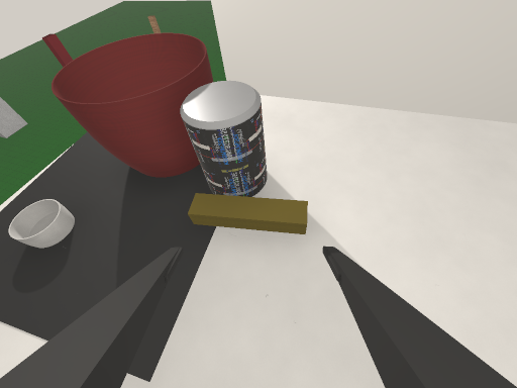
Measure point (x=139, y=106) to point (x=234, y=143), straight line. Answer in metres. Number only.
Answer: 0.093
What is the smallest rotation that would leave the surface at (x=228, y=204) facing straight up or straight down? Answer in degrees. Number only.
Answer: 0
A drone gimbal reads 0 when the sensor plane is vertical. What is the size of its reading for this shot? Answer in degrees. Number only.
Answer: 52
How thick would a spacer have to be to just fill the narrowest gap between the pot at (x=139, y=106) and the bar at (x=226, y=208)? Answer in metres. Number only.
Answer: 0.051
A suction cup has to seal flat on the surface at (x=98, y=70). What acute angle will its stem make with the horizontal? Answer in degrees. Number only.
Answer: 2
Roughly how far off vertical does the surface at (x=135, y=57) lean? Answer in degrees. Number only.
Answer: 2
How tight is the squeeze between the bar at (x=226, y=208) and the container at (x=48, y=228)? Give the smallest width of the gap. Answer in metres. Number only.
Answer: 0.143
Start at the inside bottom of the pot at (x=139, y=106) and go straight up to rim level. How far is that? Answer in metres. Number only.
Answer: 0.117
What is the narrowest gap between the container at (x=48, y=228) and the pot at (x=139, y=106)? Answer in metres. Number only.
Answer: 0.078
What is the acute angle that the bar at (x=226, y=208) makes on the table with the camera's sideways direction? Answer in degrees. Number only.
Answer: 9
